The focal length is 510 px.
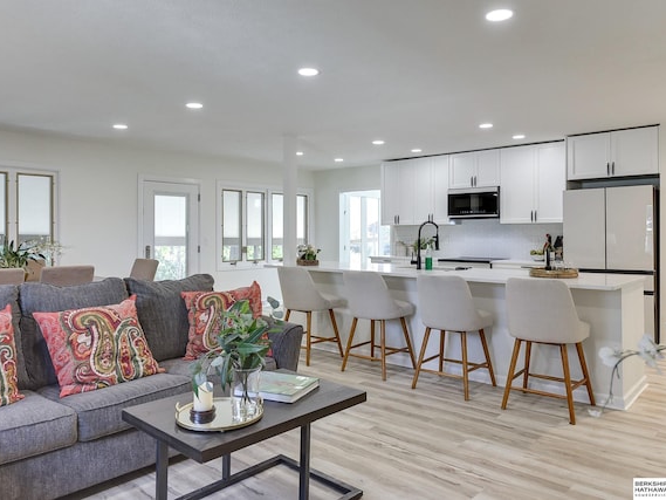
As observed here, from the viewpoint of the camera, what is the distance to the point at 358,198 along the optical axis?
9.11m

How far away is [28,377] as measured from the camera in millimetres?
2601

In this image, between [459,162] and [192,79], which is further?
[459,162]

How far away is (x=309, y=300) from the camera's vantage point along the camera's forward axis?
4.78 m

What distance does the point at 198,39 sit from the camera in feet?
9.95

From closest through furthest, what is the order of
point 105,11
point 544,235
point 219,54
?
point 105,11 < point 219,54 < point 544,235

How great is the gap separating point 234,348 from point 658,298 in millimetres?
5032

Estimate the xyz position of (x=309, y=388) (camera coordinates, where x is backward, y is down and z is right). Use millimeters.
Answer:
(-2245, 607, -102)

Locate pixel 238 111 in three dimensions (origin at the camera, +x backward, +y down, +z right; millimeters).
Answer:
(-4823, -1301, -892)

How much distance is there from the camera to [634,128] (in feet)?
17.5

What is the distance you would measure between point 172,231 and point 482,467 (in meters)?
5.72

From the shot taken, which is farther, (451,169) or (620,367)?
(451,169)

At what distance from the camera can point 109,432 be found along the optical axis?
239 centimetres

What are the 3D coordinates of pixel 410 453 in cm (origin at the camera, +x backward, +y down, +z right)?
(-284, 114, 43)

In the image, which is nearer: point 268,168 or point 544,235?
point 544,235

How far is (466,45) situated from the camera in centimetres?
309

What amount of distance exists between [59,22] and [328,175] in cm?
643

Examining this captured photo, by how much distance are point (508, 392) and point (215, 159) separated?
18.5 ft

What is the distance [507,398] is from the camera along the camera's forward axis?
354 cm

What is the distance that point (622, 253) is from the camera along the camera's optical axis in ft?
17.4

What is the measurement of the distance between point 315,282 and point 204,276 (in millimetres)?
2046

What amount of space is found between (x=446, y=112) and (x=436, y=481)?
3405 millimetres

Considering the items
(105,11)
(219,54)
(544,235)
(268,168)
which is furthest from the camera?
(268,168)
